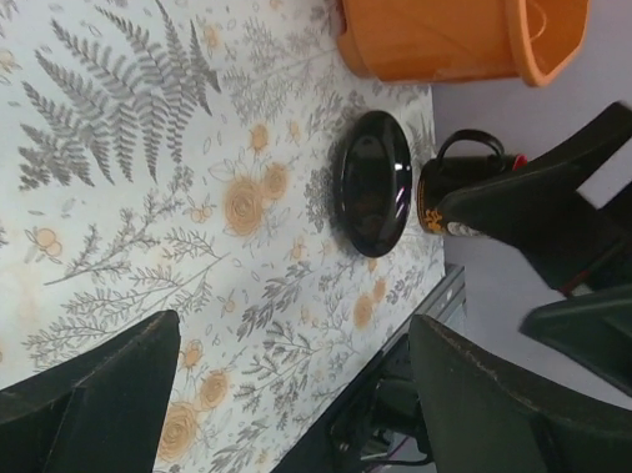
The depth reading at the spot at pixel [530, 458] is 7.3 cm.
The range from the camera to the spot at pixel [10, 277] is 24.2 cm.
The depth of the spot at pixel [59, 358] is 26.4 cm.
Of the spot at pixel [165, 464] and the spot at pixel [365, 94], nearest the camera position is the spot at pixel [165, 464].
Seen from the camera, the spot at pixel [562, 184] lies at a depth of 28.6 cm.
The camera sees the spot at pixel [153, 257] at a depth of 31.2 cm.
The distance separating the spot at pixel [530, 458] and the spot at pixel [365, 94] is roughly 47.5 cm.
